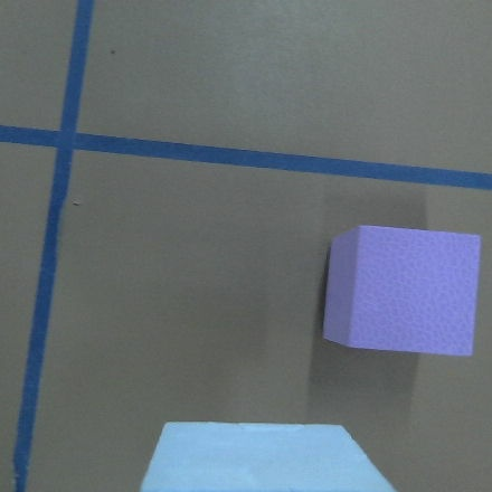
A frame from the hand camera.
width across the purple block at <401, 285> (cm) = 7.6
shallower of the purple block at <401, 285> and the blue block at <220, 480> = blue block
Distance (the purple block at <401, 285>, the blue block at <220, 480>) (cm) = 15.4
